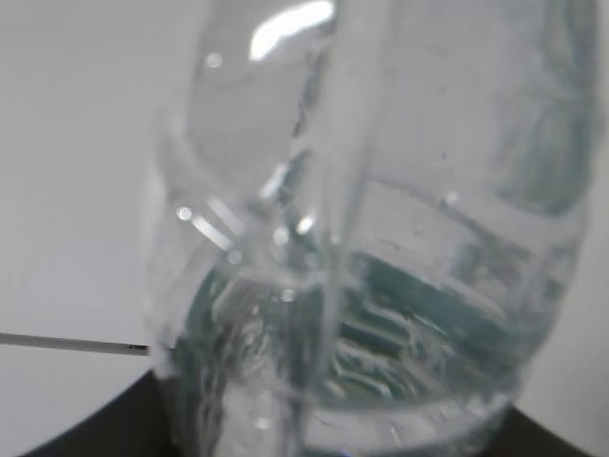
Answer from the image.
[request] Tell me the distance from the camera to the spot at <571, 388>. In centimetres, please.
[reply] 27.1 centimetres.
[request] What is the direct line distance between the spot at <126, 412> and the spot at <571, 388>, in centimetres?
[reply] 27.5 centimetres.
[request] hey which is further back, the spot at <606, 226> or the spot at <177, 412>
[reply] The spot at <606, 226>.
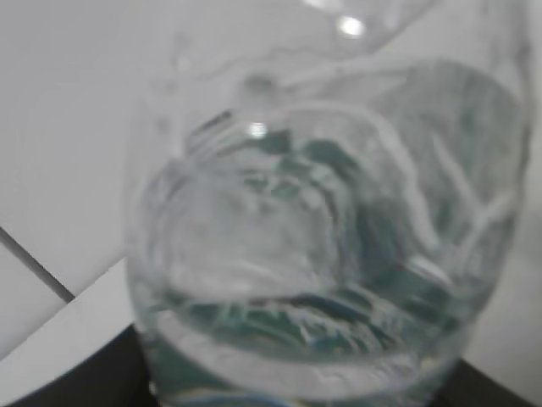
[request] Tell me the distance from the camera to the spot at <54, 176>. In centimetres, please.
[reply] 33.2 centimetres.
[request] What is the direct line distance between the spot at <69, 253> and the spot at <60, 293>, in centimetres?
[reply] 4.2 centimetres.
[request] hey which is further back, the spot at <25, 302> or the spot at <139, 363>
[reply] The spot at <25, 302>.
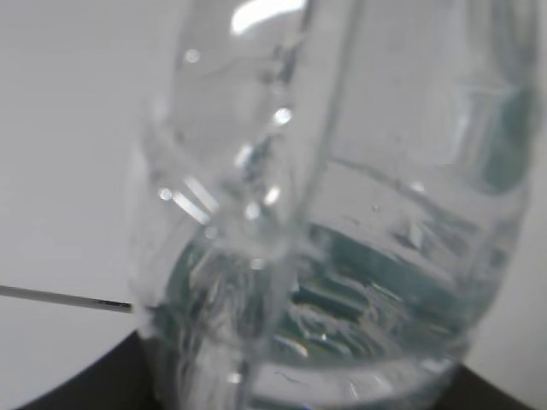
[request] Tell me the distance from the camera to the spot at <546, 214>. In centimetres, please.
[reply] 25.2 centimetres.
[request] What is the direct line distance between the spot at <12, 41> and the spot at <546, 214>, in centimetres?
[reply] 35.1 centimetres.
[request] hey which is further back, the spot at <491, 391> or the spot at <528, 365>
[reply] The spot at <528, 365>.
